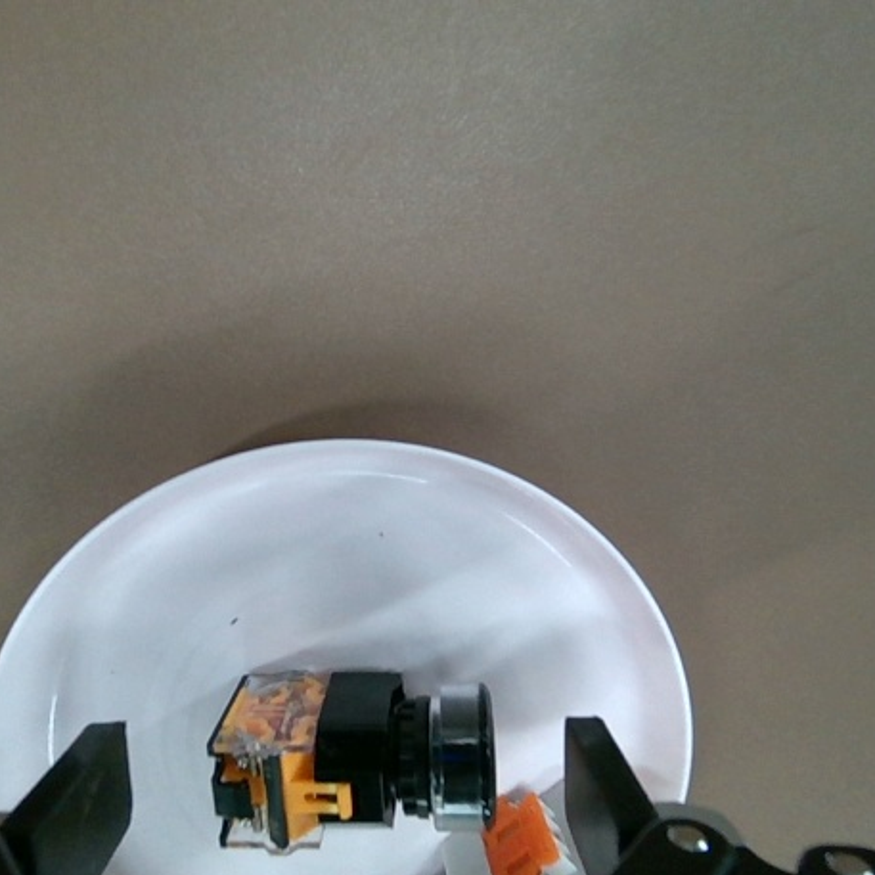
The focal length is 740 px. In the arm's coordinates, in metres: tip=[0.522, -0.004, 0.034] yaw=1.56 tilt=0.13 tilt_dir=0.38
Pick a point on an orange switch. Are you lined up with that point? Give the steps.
Orange switch: pixel (353, 759)
Spot straight below the gripper: (346, 646)
Gap right in the picture ≈ 0.002 m
Gap up in the picture ≈ -0.011 m
Picture right, in the arm's axes = (cos(yaw), sin(yaw)) = (cos(1.56), sin(1.56)) = (0.011, 1.000)
Picture up, in the arm's axes = (-sin(yaw), cos(yaw)) = (-1.000, 0.011)
Move = gap right · picture right + gap up · picture up = 0.002 · (0.011, 1.000) + (-0.011) · (-1.000, 0.011) = (0.011, 0.002) m
Goal = tip + move = (0.522, -0.004) + (0.011, 0.002) = (0.533, -0.002) m
Distance to move = √(0.011² + 0.002²) = 0.011 m
Lined up (within 0.02 m)? 0.011 < 0.02, so yes
